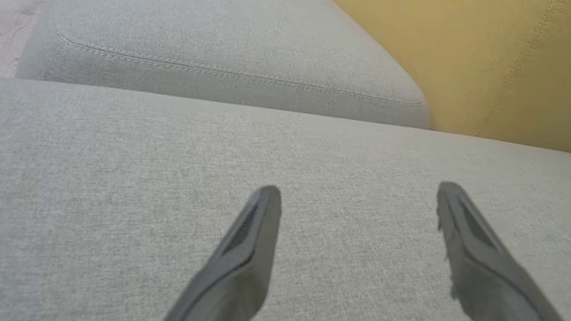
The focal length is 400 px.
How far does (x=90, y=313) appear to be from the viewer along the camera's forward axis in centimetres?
16.4

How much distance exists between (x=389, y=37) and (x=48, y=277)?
31.56 inches

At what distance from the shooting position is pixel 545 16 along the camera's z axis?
522 mm

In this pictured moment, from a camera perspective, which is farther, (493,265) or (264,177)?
(264,177)

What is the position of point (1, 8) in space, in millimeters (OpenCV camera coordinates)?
(-804, -434, 1264)

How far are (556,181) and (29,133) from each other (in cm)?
45.7

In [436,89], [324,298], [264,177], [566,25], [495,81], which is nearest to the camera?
[324,298]

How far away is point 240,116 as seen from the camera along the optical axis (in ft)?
1.146

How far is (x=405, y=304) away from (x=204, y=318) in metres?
0.155

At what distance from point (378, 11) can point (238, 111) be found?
65.6 centimetres

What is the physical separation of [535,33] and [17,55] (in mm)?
1136

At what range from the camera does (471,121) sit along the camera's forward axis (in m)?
0.629

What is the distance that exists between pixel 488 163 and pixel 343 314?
27.1cm

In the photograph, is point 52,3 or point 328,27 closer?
point 52,3

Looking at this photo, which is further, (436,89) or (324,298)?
(436,89)

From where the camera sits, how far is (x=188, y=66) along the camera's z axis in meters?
0.495

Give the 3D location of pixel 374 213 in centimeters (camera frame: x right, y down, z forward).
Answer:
(5.7, 3.5, 25.5)

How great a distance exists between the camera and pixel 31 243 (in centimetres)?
18.5

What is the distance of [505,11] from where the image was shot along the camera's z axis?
564 millimetres

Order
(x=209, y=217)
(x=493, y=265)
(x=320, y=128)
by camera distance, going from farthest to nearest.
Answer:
1. (x=320, y=128)
2. (x=209, y=217)
3. (x=493, y=265)

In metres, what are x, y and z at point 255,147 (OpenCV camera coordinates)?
(-0.020, -0.009, 0.294)

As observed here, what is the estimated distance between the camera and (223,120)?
0.328 metres

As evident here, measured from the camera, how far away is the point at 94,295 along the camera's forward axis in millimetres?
170
